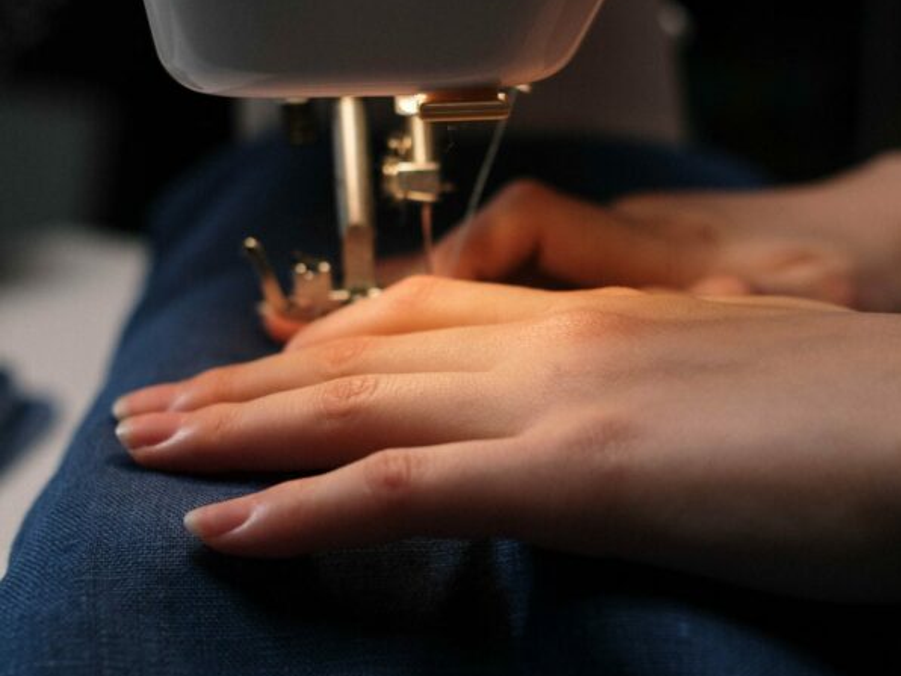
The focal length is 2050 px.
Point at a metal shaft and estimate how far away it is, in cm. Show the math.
Location: (354, 194)
Endpoints: (348, 96), (360, 294)
Span in pixels = sqrt((360 - 348)**2 + (294 - 96)**2) = 198 px
True span ~ 3.7 cm
Distance from the camera = focal length * true span / span in pixels = 2050 * 3.7 / 198 = 38.3 cm
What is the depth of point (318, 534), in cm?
32.3
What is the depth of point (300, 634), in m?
0.323
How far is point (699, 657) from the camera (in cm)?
30.1
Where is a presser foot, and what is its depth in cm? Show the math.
Location: (303, 288)
Endpoints: (256, 274), (380, 294)
Span in pixels = sqrt((380 - 256)**2 + (294 - 274)**2) = 126 px
True span ~ 2.4 cm
Distance from the camera = focal length * true span / span in pixels = 2050 * 2.4 / 126 = 39.0 cm
